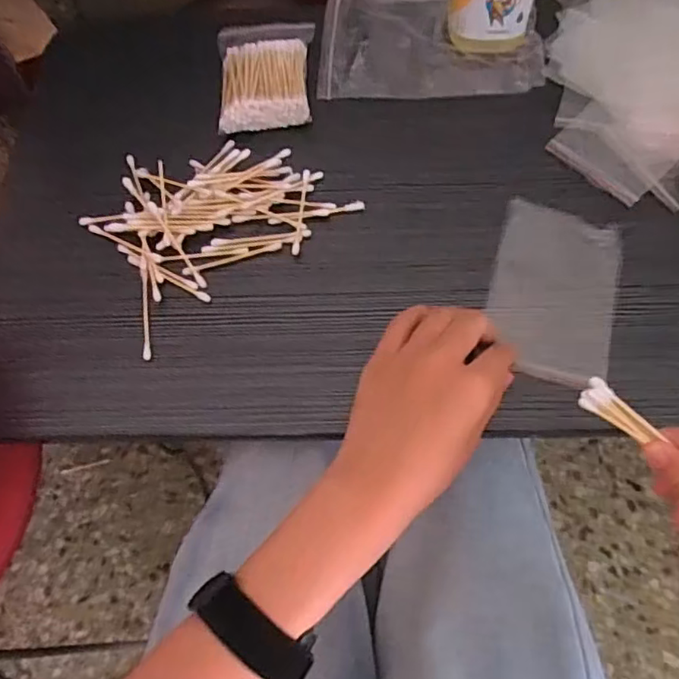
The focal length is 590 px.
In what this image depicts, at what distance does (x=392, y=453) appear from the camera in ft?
0.989

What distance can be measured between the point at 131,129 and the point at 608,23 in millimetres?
599

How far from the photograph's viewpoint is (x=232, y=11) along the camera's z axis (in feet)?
4.107

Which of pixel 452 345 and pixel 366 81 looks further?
pixel 366 81

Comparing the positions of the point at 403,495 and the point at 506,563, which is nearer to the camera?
the point at 403,495

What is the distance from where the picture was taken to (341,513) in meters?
0.294

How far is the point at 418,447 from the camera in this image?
0.303 m

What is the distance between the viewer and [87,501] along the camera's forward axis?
864mm

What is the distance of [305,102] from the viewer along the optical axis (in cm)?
45.1

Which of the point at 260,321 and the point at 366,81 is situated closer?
the point at 260,321

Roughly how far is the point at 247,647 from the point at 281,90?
37.8cm

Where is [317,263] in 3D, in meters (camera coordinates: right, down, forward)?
(-0.015, -0.053, 0.414)

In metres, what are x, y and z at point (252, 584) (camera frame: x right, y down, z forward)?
(-0.041, 0.115, 0.280)

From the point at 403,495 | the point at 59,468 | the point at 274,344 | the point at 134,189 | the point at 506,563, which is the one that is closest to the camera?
the point at 403,495

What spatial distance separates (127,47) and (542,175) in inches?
23.59

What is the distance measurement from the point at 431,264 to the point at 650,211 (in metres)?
0.156

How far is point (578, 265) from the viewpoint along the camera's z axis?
1.302 feet

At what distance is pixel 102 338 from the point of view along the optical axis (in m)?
0.391

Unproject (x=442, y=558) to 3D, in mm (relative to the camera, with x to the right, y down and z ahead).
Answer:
(63, 133, 361)

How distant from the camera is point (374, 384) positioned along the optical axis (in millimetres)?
324

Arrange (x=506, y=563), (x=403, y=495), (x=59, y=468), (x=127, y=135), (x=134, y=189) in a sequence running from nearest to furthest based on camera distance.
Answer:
(x=403, y=495), (x=506, y=563), (x=134, y=189), (x=127, y=135), (x=59, y=468)

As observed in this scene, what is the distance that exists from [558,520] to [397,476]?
0.598 meters
